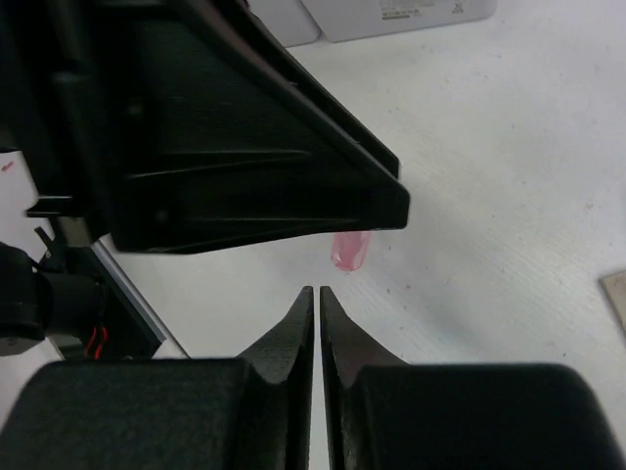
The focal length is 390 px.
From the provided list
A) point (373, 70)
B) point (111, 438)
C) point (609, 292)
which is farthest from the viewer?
point (373, 70)

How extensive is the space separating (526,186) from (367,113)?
13.9cm

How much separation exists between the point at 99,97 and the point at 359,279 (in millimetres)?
246

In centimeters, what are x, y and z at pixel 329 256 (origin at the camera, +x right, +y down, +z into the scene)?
(0.7, 1.3, 32.4)

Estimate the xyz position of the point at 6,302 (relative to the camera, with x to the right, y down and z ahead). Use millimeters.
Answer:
(-241, 47, 292)

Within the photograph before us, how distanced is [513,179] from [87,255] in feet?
1.391

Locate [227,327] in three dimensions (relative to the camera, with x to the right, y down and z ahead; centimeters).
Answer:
(-8.6, 8.0, 35.4)

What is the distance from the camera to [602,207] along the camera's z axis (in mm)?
254

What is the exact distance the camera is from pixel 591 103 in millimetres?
264

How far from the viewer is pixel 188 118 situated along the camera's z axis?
0.098 meters

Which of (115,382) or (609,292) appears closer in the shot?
(115,382)

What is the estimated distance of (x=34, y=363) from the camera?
44.2cm

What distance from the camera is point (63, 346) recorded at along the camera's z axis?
0.424 meters

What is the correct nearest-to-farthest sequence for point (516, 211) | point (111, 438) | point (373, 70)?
1. point (111, 438)
2. point (516, 211)
3. point (373, 70)

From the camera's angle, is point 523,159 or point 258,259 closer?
point 523,159

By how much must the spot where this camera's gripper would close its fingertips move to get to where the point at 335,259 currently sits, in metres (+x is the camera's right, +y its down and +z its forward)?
(0.013, -0.002, 0.172)

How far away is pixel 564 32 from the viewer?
27.6 centimetres

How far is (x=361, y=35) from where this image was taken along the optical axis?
332 millimetres

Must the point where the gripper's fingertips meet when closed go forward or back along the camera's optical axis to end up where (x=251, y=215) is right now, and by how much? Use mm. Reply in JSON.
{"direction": "back", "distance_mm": 35}

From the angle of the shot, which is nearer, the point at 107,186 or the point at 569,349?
the point at 107,186

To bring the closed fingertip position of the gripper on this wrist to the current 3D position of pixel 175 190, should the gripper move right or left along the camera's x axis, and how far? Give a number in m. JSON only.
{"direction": "left", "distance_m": 0.039}

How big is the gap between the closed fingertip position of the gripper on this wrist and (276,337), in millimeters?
55

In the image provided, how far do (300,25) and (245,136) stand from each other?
282 mm

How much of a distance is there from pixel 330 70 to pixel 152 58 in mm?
283

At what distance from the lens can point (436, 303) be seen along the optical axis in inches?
11.28

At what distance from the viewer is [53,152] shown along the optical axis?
0.096 m
